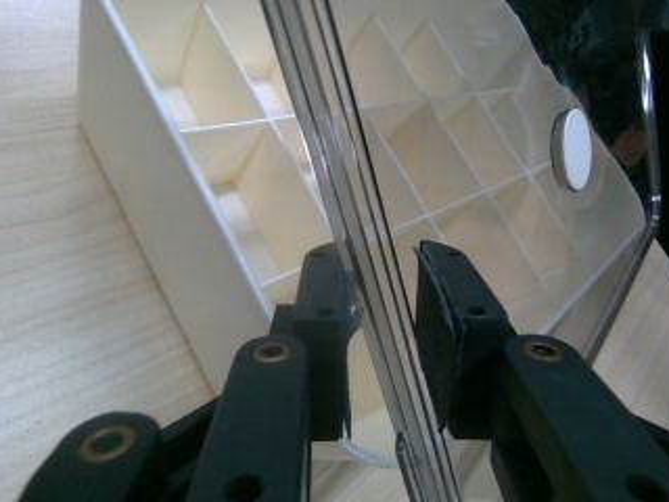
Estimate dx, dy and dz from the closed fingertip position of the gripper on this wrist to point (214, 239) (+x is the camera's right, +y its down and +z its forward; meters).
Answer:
(-0.042, -0.009, 0.002)

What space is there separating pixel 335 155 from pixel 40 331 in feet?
0.443

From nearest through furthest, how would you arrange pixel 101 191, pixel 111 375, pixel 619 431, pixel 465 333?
pixel 619 431 → pixel 465 333 → pixel 111 375 → pixel 101 191

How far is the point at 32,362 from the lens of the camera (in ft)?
0.495

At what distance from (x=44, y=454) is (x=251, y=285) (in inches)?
4.00

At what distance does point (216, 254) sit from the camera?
4.65 inches

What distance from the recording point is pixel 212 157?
0.621 feet

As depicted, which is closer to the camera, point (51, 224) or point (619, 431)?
point (619, 431)

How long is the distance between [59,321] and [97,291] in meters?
0.016

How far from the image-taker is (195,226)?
0.125 meters

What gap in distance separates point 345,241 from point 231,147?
12.0cm

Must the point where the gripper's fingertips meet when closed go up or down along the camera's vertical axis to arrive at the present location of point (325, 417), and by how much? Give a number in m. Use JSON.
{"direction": "down", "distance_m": 0.023}

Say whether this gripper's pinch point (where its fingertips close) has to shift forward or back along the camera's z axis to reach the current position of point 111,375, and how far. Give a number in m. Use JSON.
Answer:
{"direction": "forward", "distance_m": 0.050}

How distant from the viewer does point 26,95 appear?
18.6cm

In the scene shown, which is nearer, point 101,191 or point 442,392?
point 442,392

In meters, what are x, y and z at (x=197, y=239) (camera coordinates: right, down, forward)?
(-0.039, -0.003, 0.129)

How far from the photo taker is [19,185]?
0.563 feet

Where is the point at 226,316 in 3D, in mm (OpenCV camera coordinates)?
(-31, 19, 132)

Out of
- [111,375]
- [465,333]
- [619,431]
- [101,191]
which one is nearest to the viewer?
[619,431]

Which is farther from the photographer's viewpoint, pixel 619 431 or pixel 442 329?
pixel 442 329

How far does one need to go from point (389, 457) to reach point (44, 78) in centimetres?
20.5

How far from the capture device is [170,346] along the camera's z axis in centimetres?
17.7

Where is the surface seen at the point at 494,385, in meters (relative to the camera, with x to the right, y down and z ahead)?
(0.027, 0.023, 0.076)

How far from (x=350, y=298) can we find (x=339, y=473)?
13.6cm

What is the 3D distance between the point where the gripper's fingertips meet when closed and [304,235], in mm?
86

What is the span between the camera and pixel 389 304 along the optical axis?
0.084m

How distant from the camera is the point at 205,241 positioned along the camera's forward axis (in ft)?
0.398
